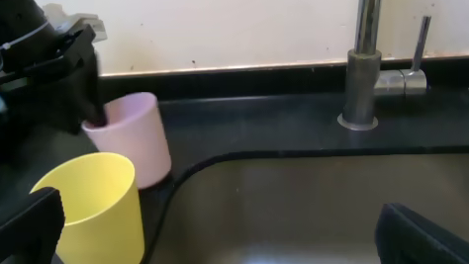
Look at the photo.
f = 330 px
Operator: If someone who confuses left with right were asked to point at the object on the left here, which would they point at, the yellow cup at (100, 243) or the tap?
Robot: the tap
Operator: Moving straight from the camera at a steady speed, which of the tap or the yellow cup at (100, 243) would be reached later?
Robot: the tap
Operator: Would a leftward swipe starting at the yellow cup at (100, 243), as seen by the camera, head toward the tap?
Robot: no
